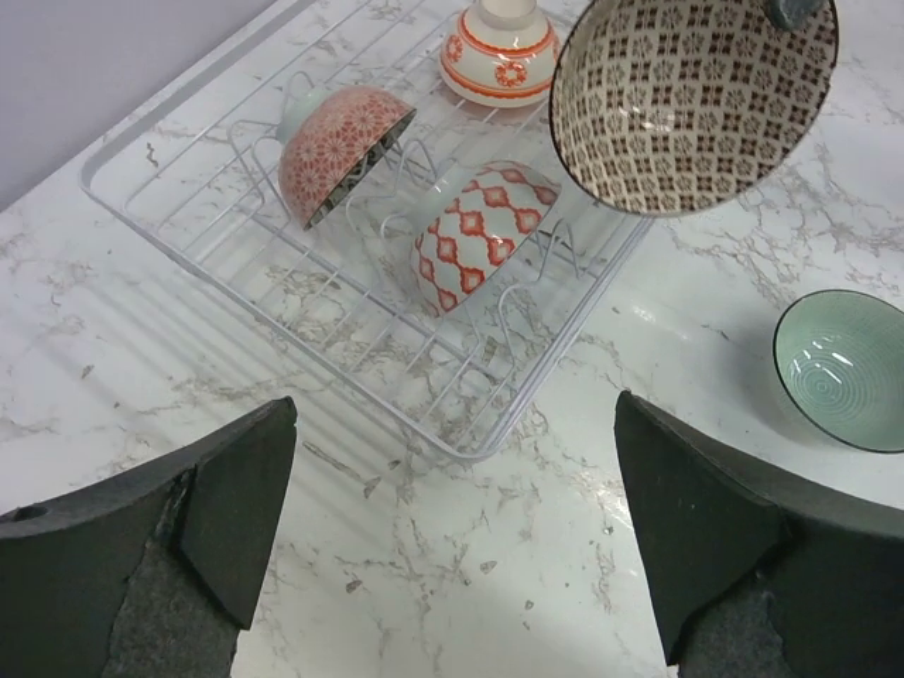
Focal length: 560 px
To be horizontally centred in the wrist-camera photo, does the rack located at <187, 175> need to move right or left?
right
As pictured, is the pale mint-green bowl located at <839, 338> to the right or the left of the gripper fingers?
right
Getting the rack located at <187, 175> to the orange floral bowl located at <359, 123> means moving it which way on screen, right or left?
right
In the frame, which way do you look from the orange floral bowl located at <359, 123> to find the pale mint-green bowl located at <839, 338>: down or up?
down
